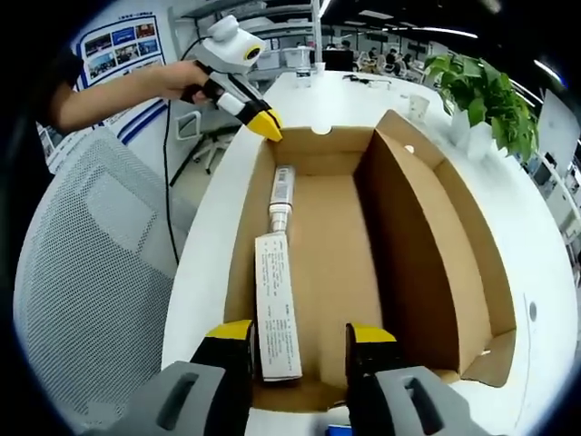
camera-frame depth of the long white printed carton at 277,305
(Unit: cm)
12

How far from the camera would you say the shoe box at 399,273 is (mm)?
171

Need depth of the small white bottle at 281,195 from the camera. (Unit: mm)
238

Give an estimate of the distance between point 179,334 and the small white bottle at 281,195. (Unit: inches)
9

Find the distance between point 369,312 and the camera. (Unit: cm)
18

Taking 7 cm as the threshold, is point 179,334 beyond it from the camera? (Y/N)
Y

